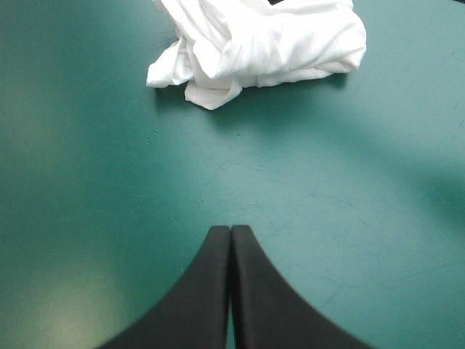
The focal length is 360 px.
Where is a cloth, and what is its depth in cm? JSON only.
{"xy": [235, 45], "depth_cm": 33.3}
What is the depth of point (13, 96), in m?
0.395
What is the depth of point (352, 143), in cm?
38.0
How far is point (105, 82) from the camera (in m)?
0.400
